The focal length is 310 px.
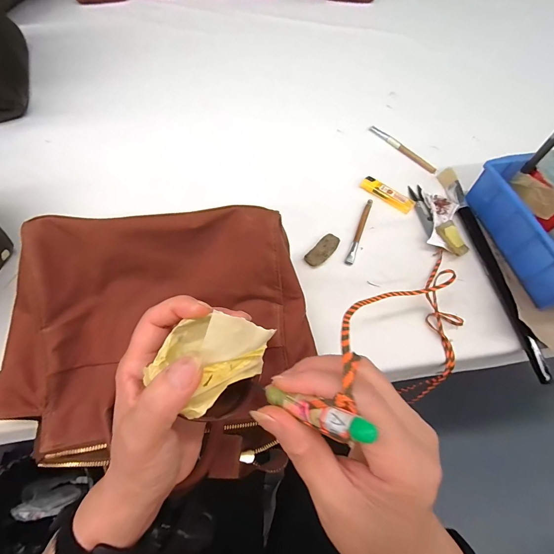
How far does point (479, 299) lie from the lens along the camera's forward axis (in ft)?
1.20

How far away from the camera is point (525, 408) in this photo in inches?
48.10

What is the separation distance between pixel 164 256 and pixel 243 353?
159 millimetres

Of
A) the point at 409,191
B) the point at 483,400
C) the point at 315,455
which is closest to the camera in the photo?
the point at 315,455

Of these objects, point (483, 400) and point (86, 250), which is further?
point (483, 400)

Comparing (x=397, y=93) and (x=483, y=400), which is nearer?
(x=397, y=93)

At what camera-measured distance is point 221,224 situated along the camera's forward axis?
284mm

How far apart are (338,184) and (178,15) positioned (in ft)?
1.78

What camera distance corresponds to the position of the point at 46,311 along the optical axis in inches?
11.00

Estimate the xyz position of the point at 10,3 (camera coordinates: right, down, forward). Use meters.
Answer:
(-0.539, -0.554, 0.622)

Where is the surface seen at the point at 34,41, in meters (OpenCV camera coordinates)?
(-0.480, -0.466, 0.608)

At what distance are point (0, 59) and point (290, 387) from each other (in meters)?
0.72

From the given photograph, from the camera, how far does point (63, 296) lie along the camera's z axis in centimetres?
28.5

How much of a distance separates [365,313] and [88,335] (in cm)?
29.3

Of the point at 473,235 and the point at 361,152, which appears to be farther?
the point at 361,152

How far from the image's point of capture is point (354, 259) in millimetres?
388

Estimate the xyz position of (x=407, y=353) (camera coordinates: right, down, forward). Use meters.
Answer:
(0.145, 0.085, 0.342)

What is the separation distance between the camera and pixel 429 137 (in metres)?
0.52

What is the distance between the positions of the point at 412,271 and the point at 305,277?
13.2 centimetres

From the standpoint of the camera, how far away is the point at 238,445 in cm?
28.2

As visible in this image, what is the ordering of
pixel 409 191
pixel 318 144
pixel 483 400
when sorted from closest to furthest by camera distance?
1. pixel 409 191
2. pixel 318 144
3. pixel 483 400

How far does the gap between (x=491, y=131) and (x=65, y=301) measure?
2.177 ft

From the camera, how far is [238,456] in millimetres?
279
